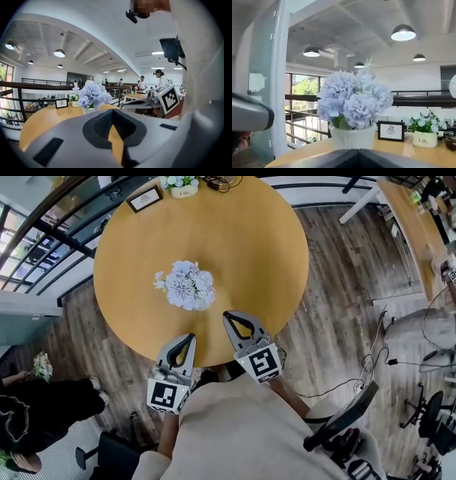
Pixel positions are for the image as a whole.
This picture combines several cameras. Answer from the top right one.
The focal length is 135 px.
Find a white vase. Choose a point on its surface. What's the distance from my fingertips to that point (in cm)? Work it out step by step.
Where the fingertips would meet: pixel (349, 147), depth: about 10.7 cm
White vase: pixel (352, 136), depth: about 18.7 cm
Forward = object depth - fingertip depth = 18.7 - 10.7 = 8.0 cm
Right of the fingertips: about -0.1 cm
Down from the fingertips: about 2.2 cm
Total distance = sqrt(forward^2 + right^2 + down^2) = sqrt(8.0^2 + (-0.1)^2 + 2.2^2) = 8.3 cm
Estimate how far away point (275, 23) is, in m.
1.49
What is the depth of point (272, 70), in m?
1.45
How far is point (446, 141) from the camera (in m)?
0.57
